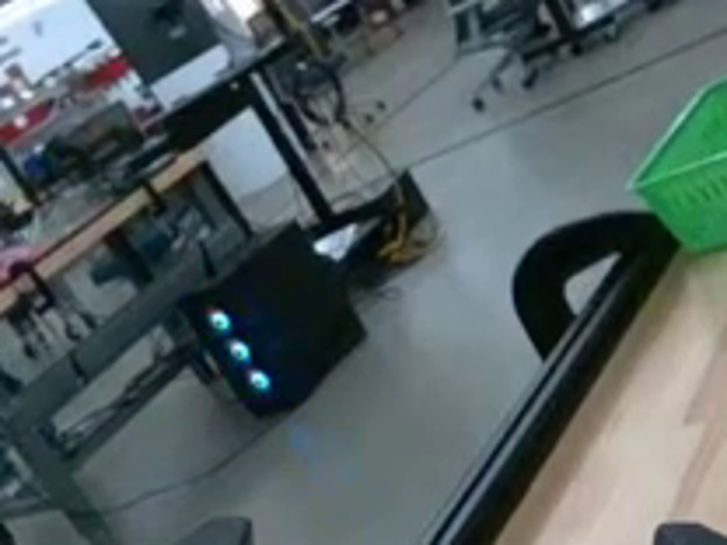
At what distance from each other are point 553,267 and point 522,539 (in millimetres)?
273

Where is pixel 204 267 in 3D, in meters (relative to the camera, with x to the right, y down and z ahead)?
(-0.469, -0.009, 3.378)

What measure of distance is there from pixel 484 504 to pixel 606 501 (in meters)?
0.060

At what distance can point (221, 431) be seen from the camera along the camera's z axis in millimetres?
3531

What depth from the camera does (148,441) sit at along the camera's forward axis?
3.780 meters

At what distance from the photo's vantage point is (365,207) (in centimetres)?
371.1

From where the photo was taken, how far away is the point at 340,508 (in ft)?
8.546

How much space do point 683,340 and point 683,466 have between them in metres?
0.113

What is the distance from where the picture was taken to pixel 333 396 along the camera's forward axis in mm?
3312

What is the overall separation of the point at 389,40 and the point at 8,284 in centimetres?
232.8

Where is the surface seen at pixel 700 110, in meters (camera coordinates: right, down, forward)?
(0.218, -0.103, 0.744)

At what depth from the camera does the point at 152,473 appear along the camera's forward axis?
11.559ft

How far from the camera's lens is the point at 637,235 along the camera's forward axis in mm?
679

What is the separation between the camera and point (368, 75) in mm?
4651

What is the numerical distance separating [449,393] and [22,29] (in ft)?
7.755

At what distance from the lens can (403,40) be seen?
4.750 metres

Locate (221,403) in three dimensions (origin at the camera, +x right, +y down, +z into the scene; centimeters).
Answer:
(-46.6, 43.7, 372.3)
